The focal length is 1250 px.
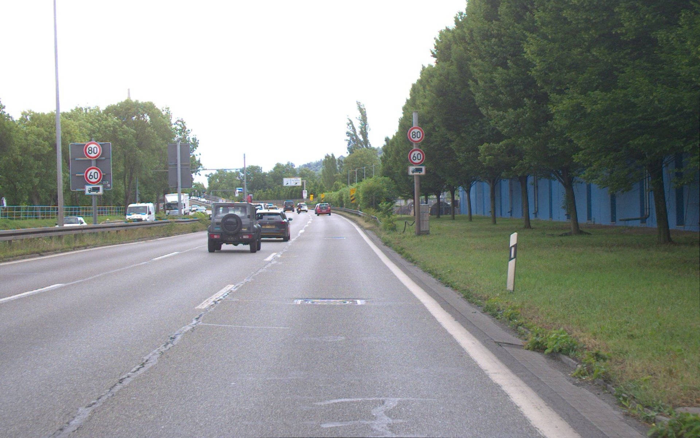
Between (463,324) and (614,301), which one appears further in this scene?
(614,301)

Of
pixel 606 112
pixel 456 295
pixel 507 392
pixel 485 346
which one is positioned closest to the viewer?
pixel 507 392

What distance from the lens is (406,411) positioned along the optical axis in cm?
947

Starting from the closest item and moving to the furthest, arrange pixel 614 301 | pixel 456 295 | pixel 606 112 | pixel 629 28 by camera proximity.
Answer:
pixel 614 301 < pixel 456 295 < pixel 606 112 < pixel 629 28

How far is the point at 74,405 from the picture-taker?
377 inches

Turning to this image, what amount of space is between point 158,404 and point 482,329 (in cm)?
719

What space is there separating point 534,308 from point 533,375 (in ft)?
20.6

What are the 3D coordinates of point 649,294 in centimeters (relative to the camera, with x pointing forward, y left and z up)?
(1969, -476, -125)

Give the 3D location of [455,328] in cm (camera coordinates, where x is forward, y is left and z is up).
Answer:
(1605, -138, -146)

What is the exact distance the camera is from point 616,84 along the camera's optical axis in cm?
2610

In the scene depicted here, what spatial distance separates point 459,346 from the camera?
1403 cm

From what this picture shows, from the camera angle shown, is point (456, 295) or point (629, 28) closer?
point (456, 295)

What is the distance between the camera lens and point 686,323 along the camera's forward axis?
1497 centimetres

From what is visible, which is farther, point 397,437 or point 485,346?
point 485,346

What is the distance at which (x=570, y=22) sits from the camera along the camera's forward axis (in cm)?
2555

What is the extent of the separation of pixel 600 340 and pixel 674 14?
12.2 metres

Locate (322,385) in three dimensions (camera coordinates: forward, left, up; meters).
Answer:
(10.79, 0.22, -1.47)

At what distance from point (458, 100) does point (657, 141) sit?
88.6 ft

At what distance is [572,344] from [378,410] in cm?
398

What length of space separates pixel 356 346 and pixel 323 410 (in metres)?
4.22

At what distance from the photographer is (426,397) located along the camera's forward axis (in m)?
10.1

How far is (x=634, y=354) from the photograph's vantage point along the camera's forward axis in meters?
12.3

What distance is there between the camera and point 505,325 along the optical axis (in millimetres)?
16956
